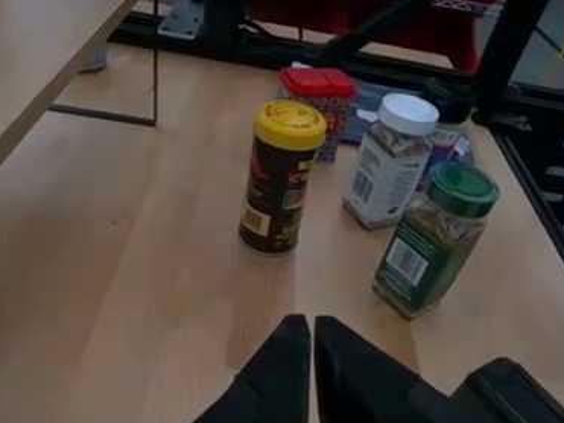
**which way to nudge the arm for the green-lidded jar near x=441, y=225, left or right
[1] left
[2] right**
[2]

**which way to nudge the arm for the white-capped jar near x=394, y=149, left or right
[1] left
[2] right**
[2]

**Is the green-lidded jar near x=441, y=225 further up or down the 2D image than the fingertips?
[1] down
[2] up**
[2]

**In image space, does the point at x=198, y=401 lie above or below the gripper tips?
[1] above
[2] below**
[2]

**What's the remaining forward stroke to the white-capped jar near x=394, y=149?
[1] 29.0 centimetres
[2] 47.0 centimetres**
[1]

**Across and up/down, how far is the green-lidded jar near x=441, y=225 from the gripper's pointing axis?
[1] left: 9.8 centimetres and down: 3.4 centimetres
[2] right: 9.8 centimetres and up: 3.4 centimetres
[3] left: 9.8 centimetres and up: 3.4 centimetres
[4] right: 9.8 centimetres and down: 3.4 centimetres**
[4]

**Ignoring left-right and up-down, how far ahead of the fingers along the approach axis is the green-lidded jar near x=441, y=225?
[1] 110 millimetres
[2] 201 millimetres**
[2]

